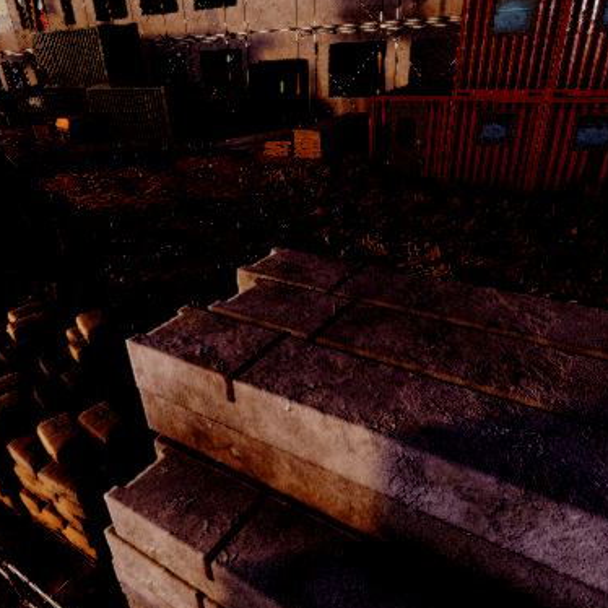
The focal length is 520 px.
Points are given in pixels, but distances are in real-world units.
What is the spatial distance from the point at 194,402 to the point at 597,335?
2425 mm

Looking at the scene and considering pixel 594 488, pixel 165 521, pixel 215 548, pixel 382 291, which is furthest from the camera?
pixel 382 291

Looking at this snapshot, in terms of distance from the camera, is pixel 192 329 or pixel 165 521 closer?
pixel 165 521

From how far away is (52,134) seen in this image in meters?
29.5

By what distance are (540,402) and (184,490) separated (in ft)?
6.84

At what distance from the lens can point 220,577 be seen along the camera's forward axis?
265 cm

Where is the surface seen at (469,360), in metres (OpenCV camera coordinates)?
(0.91, 0.34, 2.98)

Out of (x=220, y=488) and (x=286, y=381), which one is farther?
(x=220, y=488)

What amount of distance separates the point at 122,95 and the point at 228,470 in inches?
1066

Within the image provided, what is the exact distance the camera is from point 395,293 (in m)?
3.77

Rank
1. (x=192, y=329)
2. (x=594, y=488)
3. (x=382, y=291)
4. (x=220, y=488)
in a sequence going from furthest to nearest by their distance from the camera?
1. (x=382, y=291)
2. (x=192, y=329)
3. (x=220, y=488)
4. (x=594, y=488)

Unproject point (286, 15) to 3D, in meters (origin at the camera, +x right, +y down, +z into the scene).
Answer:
(-0.94, -13.31, 26.08)

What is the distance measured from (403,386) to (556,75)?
14.2 metres

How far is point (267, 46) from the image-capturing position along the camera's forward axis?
27216 mm

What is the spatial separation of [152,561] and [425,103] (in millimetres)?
15771

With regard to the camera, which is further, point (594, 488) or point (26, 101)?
point (26, 101)

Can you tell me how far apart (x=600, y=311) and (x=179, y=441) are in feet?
9.40

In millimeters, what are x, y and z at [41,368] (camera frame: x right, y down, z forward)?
(-3476, 871, 6565)

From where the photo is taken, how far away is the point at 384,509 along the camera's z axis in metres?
2.63

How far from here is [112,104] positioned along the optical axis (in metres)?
27.1

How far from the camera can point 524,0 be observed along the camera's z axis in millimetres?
14156

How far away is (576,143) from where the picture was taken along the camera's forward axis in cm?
1466

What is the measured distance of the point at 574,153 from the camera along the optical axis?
48.4 feet
